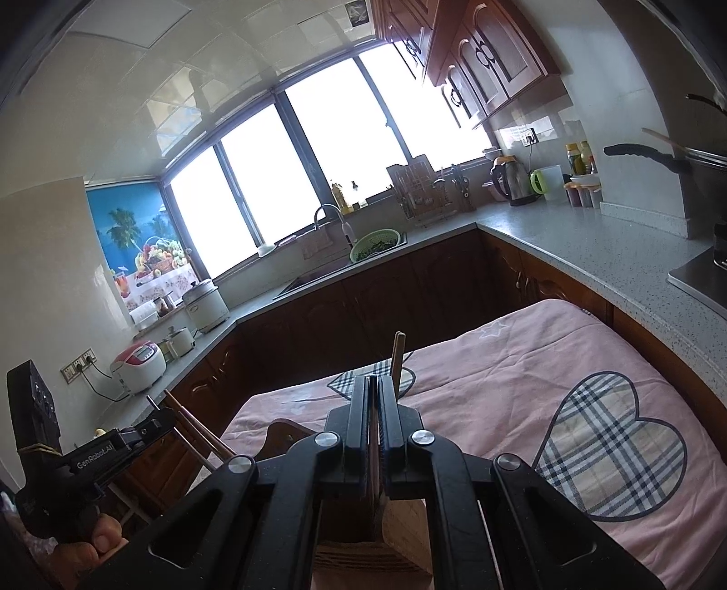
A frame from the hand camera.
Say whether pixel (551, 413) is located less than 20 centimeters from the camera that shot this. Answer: no
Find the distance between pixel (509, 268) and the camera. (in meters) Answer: 0.967
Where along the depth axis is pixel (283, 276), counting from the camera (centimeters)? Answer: 202.2
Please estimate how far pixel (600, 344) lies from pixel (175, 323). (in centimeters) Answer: 214.2
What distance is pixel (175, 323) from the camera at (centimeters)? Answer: 161.3
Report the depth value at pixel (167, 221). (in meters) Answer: 1.917
